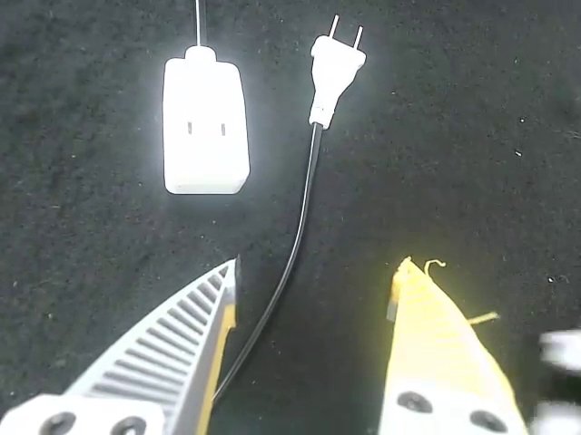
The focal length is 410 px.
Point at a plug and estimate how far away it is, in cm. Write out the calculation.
Location: (338, 61)
Opposite edges: (313, 62), (350, 82)
Size in pixels = sqrt((350 - 313)^2 + (82 - 62)^2) = 42 px
Physical size: about 2.0 cm
Depth = focal length * physical size / size in pixels = 410 * 2.0 / 42 = 19.5 cm
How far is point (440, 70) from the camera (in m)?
0.226
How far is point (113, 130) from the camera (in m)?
0.168
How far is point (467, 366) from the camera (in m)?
0.085
